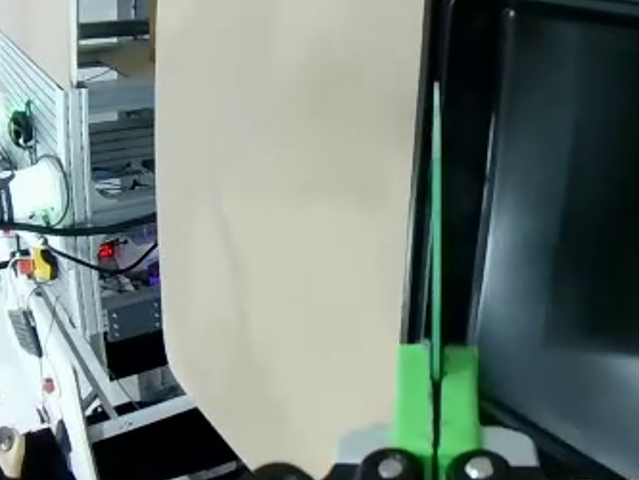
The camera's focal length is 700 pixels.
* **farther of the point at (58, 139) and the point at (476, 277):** point at (58, 139)
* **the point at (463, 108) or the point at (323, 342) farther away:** point at (323, 342)
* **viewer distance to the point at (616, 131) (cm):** 20.5
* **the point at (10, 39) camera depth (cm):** 184.8
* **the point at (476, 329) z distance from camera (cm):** 27.7
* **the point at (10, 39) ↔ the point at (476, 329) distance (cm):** 195.8
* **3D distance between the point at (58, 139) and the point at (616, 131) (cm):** 144.9
